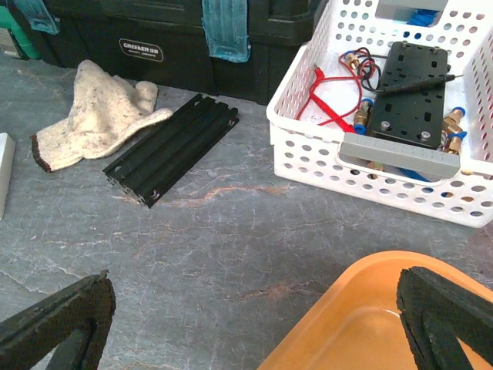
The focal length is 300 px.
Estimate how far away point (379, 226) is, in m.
0.26
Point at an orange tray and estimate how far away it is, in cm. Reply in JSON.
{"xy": [377, 324], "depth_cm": 21.0}
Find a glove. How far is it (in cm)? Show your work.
Pixel: (93, 116)
Edges: (73, 86), (114, 151)
Size in the image = sqrt((114 - 73)^2 + (151 - 86)^2) = 77 px
Real size: about 8.7 cm
Distance from the camera = focal length * real size / size in the image = 300 * 8.7 / 77 = 33.9 cm
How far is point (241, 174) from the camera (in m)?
0.30
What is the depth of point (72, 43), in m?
0.39
